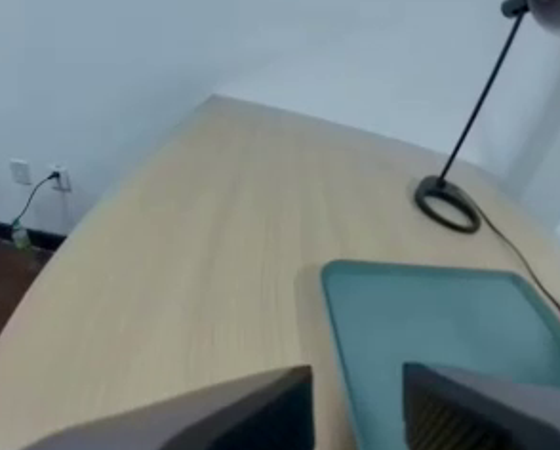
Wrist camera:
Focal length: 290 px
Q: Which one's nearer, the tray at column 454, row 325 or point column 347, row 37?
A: The tray at column 454, row 325, I think.
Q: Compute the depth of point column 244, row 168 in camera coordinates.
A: About 46.9 cm.
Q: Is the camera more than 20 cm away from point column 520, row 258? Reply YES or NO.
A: YES
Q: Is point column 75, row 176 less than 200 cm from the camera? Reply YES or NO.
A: YES
